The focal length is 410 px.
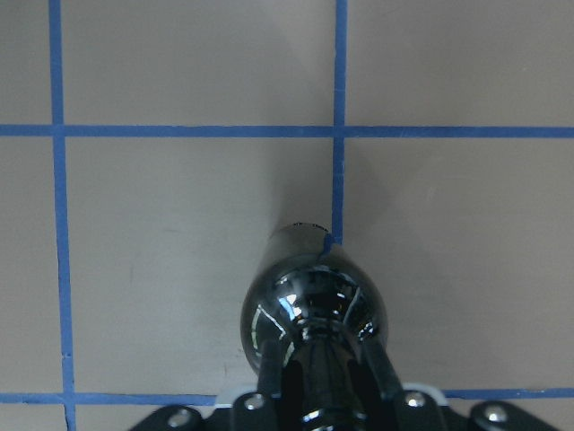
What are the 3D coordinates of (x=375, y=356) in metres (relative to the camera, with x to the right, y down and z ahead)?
(0.029, 0.049, 0.145)

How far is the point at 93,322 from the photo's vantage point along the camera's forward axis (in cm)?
37.1

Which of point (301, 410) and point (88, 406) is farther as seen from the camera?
point (88, 406)

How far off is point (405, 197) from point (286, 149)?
4.48 inches

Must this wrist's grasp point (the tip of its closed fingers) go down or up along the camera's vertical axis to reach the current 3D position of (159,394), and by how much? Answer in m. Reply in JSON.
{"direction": "down", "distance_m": 0.106}

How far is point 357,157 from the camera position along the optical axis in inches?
14.33

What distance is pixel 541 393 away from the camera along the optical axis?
0.388m

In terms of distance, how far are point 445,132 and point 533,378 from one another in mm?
244

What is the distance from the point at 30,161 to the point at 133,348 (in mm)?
187

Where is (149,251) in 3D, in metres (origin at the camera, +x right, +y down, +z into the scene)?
(-0.125, 0.033, 0.367)

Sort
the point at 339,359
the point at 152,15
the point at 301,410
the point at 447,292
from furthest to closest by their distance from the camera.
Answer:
the point at 447,292
the point at 152,15
the point at 339,359
the point at 301,410

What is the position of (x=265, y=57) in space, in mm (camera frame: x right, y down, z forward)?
(-21, -135, 354)

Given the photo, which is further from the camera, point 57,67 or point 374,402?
point 57,67

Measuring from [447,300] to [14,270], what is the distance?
0.387 m

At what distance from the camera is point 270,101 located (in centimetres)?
35.8

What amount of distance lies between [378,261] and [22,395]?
1.132 ft

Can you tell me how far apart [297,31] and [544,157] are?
24.5 cm

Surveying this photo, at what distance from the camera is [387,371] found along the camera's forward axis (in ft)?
0.437

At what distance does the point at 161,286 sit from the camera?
370mm

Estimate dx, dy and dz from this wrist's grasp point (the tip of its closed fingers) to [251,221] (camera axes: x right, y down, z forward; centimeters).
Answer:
(-4.7, -5.3, 20.6)

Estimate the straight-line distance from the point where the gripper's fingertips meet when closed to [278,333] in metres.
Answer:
0.033

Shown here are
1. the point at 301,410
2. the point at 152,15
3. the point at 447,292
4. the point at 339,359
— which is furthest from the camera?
the point at 447,292

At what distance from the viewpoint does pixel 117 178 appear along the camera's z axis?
1.182ft

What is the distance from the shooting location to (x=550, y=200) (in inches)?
14.64

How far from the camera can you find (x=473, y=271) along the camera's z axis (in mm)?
376

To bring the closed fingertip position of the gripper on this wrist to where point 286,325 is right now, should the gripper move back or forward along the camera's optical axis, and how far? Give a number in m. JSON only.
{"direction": "forward", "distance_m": 0.026}

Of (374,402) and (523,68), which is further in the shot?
(523,68)
